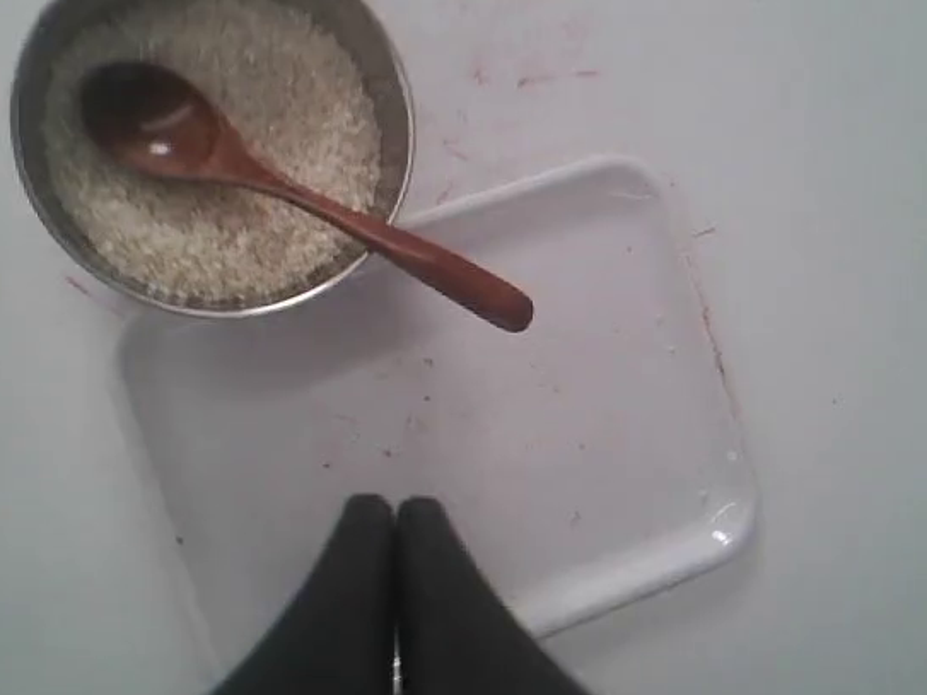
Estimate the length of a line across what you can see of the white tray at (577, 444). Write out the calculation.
Physical span ≈ 26.1 cm
Opposite edges: (177, 525), (713, 346)
Apparent span = √((713 - 177)² + (525 - 346)²) = 565 px
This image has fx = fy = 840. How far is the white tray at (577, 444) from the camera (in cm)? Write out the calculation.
Depth = focal length × physical span / apparent span = 840 × 26.1 / 565 = 38.8 cm
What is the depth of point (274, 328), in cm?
36.5
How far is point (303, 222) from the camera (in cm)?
32.4
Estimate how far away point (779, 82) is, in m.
0.418
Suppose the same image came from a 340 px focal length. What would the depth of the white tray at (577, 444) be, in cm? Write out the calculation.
Depth = focal length × physical span / apparent span = 340 × 26.1 / 565 = 15.7 cm
